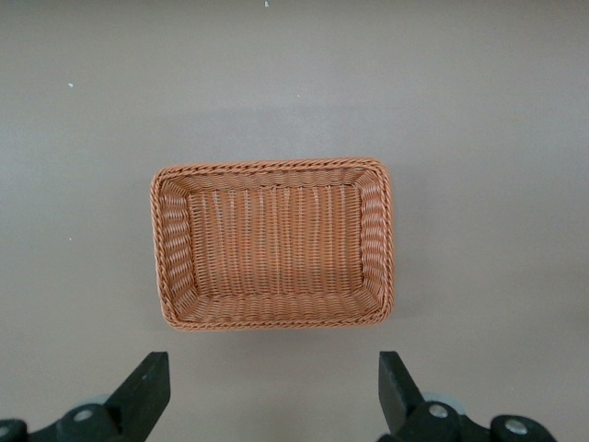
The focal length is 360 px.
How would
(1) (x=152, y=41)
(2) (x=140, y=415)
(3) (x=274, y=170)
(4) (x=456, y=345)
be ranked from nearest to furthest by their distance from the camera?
(2) (x=140, y=415)
(3) (x=274, y=170)
(1) (x=152, y=41)
(4) (x=456, y=345)

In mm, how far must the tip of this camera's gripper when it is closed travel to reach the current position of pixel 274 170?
367

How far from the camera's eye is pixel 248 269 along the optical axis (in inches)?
22.62

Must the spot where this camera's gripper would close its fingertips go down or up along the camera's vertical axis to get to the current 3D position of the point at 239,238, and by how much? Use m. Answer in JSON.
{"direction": "up", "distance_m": 0.040}

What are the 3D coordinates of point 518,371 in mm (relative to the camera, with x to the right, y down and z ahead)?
(368, 243, 587)

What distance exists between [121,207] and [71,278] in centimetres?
14.7

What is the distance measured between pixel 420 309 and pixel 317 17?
1.592 feet

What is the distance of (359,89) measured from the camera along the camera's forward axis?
545 mm

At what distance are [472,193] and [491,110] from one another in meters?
0.13

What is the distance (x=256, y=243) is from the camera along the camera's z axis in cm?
57.0

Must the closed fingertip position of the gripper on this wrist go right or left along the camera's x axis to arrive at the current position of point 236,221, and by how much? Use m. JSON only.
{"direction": "left", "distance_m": 0.087}

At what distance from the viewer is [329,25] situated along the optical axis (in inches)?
21.11

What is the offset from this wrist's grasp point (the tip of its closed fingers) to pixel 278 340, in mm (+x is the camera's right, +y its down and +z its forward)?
(-21, 128, 424)

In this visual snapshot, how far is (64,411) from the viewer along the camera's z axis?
0.61 metres

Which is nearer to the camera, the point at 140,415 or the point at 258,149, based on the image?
the point at 140,415

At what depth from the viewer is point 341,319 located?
0.52m

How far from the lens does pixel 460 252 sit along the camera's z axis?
56.9cm

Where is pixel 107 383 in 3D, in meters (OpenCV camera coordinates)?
(-0.323, 0.269, 0.600)

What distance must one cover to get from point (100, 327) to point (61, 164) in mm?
273

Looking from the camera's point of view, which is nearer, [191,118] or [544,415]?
[191,118]

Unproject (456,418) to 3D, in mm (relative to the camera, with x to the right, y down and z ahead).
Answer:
(45, 55, 101)

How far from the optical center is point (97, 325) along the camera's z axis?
1.937 ft

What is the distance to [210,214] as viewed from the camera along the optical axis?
0.57 meters

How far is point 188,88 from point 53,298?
1.344 feet

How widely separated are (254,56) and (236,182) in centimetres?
19.6

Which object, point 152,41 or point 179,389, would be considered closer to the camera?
point 152,41

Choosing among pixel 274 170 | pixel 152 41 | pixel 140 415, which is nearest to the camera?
pixel 140 415
